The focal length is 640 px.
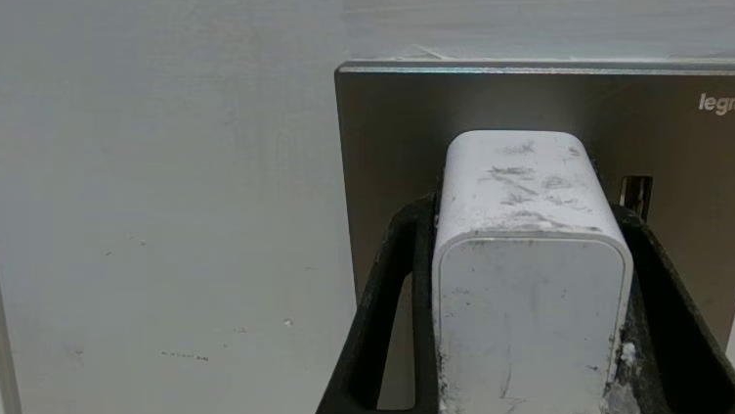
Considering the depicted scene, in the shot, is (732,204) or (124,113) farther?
(124,113)

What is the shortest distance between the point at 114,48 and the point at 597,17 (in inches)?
3.96

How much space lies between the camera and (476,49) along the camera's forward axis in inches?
5.12

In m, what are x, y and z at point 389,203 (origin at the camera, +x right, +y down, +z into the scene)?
(0.005, -0.001, 0.138)

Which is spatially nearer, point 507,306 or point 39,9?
point 507,306

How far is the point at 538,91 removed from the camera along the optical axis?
4.80 inches

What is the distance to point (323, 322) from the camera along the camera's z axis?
6.46 inches

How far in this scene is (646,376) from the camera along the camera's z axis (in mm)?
83

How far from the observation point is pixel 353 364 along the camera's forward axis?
0.292ft

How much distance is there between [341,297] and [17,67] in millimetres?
87

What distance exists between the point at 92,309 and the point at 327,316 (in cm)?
6.2

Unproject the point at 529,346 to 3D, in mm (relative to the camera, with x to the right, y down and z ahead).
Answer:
(26, 23, 100)

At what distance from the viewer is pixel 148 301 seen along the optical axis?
17.1 centimetres

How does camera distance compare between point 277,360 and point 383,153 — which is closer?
point 383,153

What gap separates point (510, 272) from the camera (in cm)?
9.4

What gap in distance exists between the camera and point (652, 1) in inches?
4.70

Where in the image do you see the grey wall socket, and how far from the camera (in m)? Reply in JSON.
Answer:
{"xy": [713, 182], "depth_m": 0.123}

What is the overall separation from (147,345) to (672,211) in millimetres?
137

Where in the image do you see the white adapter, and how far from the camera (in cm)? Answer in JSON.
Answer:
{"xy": [531, 319], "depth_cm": 9.7}
